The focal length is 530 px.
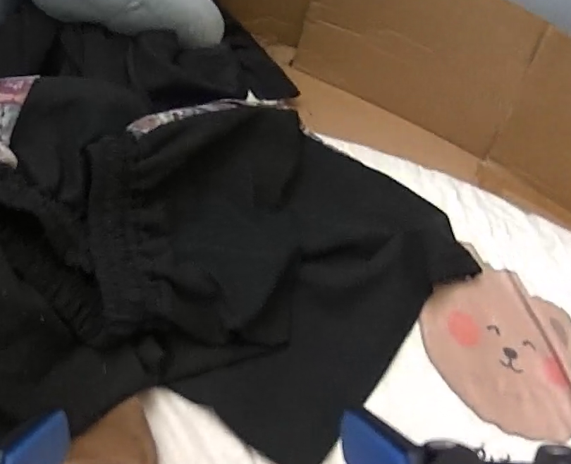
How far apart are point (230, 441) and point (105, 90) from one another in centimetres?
29.3

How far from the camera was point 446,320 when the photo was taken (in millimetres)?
474

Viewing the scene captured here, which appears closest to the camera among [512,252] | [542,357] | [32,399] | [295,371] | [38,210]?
[32,399]

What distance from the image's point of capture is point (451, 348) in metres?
0.456

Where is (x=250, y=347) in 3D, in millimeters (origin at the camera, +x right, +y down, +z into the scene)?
(-26, 88, 392)

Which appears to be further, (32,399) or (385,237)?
(385,237)

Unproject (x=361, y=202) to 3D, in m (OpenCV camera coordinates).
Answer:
(0.075, -0.030, 0.510)

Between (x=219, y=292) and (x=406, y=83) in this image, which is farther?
(x=406, y=83)

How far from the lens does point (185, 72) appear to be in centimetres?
44.5

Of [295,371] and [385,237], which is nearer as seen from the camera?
[295,371]

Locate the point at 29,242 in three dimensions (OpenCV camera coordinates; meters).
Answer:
(-0.175, 0.005, 0.330)

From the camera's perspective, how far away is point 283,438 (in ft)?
1.168

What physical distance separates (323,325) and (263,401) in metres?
0.085

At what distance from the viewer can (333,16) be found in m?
0.662

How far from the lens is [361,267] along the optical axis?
451 millimetres

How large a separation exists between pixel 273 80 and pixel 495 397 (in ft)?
1.458

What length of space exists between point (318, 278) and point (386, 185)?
148 millimetres

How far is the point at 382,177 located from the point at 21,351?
0.391 meters

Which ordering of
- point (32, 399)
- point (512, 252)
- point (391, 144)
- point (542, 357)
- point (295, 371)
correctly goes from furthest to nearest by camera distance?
1. point (391, 144)
2. point (512, 252)
3. point (542, 357)
4. point (295, 371)
5. point (32, 399)

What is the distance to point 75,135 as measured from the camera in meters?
0.371

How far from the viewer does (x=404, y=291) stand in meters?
0.457

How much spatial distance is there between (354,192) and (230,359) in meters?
0.221

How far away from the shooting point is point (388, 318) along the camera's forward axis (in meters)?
0.440
